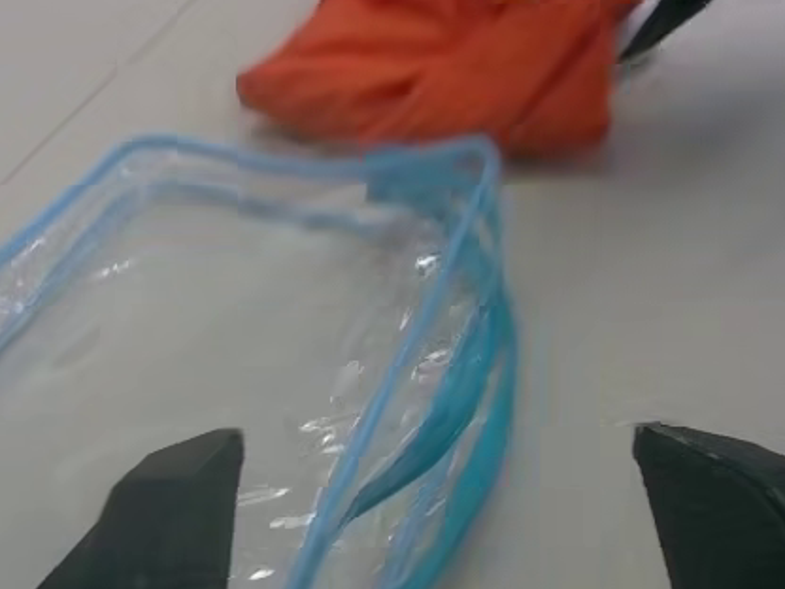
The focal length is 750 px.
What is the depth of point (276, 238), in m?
0.32
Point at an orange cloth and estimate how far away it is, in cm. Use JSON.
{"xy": [427, 42], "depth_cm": 35.8}
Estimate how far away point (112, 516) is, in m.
0.07
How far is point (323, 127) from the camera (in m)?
0.36
